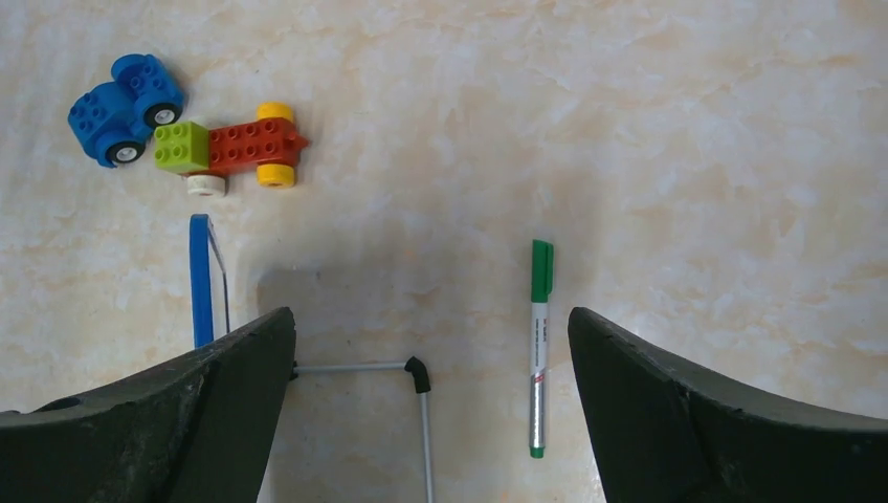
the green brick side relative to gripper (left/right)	left
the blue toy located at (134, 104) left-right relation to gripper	left
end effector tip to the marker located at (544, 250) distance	16.7 cm
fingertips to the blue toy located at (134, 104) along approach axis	25.3 cm
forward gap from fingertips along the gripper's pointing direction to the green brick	19.8 cm
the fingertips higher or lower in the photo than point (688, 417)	higher
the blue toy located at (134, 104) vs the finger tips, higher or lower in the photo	higher
